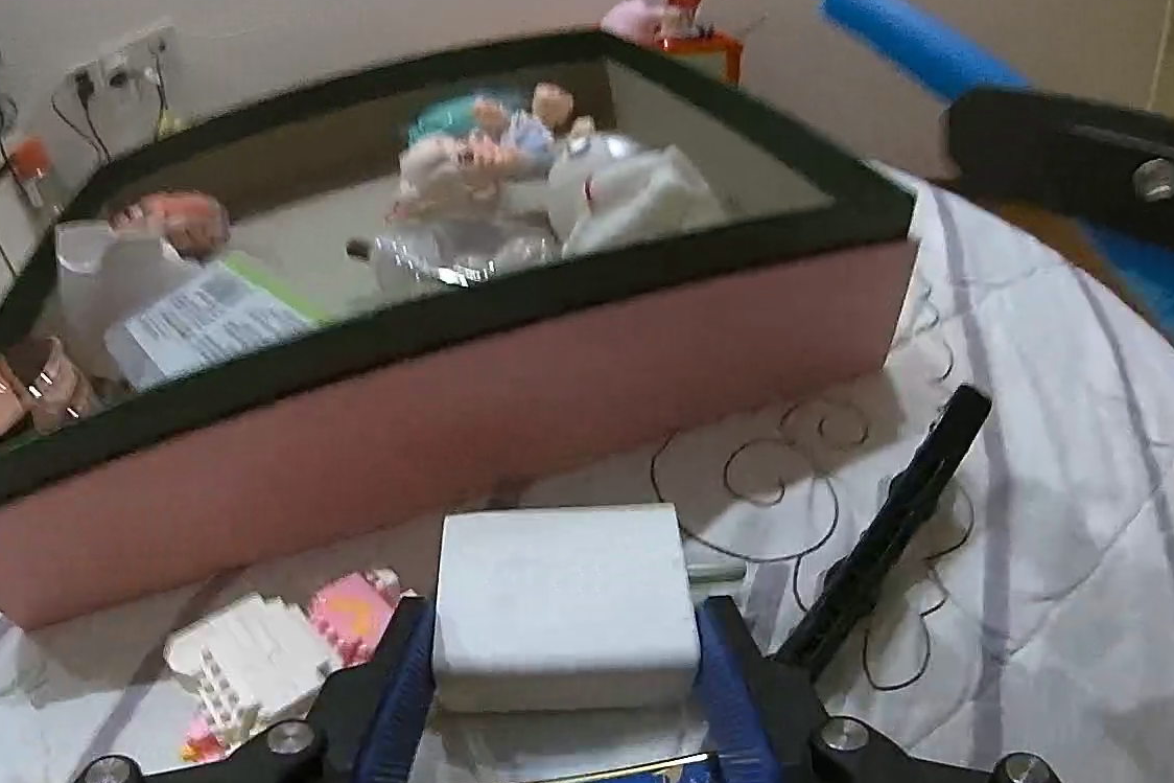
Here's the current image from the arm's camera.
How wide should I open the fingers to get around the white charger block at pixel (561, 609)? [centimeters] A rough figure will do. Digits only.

5

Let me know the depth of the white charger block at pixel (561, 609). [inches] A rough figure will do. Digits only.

4

